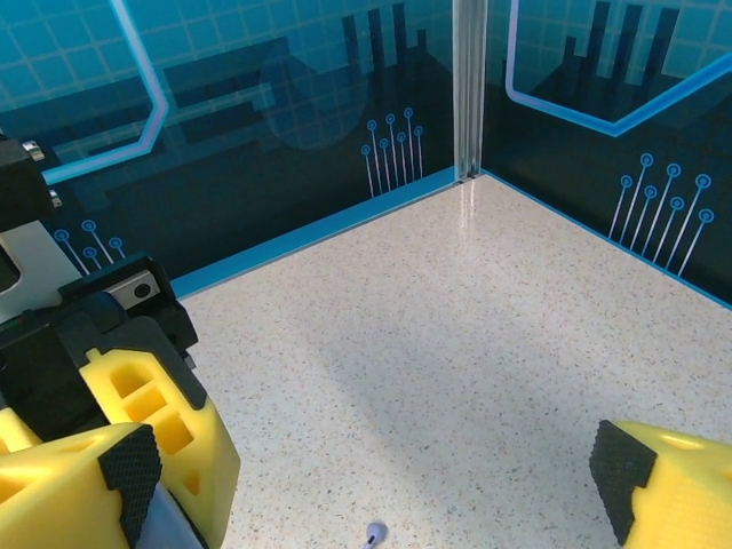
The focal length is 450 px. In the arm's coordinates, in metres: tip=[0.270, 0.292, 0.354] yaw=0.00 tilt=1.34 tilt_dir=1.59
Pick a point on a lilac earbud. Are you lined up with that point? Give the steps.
Lilac earbud: pixel (374, 532)
Spot straight below the gripper: below the image
Offset right in the image ~ -0.034 m
Offset up in the image ~ 0.112 m
Image right, in the arm's axes = (cos(yaw), sin(yaw)) = (cos(0.00), sin(0.00)) = (1.000, 0.000)
Image up, in the arm's axes = (-sin(yaw), cos(yaw)) = (0.000, 1.000)
Move = offset right * image right + offset up * image up = -0.034 * (1.000, 0.000) + 0.112 * (0.000, 1.000) = (-0.034, 0.112) m
New position = tip + move = (0.270, 0.292) + (-0.034, 0.112) = (0.236, 0.404) m
Distance to move = sqrt((-0.034)**2 + 0.112**2) = 0.117 m
Lined up (within 0.02 m)? 0.117 >= 0.02, so no
